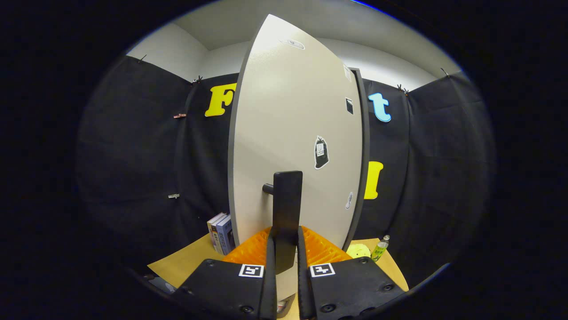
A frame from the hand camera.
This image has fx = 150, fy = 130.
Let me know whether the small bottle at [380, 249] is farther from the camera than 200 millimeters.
yes

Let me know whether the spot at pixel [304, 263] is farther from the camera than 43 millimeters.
yes

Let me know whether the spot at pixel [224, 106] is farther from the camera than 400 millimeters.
yes

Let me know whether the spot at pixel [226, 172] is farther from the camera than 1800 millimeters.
no

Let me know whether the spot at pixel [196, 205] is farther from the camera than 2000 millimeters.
no

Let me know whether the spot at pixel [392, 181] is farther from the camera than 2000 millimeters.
no

